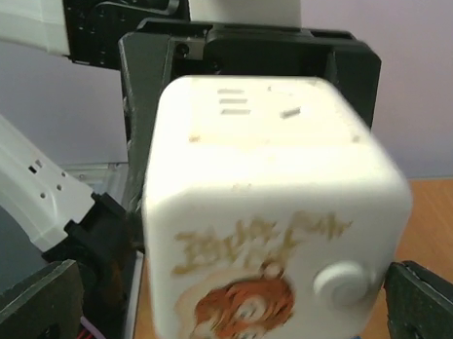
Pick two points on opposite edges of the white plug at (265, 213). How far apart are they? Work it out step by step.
Actual size: about 5.5 cm
Endpoints: (143, 213), (409, 213)
Size in the image = 409 - 143 = 266 px
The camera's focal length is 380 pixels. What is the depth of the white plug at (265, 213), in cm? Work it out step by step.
Distance = focal length * actual size / size in the image = 380 * 5.5 / 266 = 7.9 cm
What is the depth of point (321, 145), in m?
0.09
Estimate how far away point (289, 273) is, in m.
0.08
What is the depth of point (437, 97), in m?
0.71
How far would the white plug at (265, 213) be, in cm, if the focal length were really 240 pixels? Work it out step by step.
Distance = focal length * actual size / size in the image = 240 * 5.5 / 266 = 5.0 cm
